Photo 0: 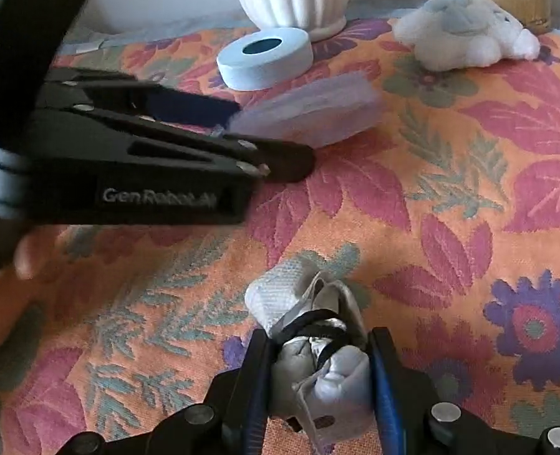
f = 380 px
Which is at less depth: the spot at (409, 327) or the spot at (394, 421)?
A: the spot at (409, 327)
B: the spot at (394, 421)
B
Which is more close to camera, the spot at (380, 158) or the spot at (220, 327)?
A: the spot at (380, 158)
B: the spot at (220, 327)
B
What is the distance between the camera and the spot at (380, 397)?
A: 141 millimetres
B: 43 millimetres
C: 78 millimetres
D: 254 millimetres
C
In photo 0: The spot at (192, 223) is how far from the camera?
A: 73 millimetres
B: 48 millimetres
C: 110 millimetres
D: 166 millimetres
C
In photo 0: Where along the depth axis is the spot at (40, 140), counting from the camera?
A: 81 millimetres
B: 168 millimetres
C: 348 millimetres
A
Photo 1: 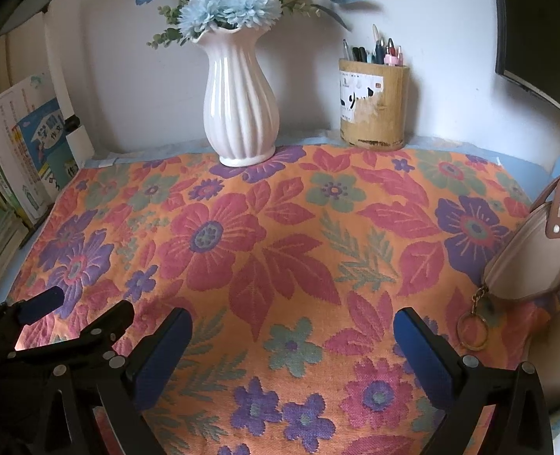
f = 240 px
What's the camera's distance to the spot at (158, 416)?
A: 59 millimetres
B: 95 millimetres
B
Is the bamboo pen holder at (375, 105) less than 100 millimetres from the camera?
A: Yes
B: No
B
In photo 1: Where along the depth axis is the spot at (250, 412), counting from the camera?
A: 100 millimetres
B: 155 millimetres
A
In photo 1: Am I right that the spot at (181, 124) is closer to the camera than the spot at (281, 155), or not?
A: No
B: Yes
A
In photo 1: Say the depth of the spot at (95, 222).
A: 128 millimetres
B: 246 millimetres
B
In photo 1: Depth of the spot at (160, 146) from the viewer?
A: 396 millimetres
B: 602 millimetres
A
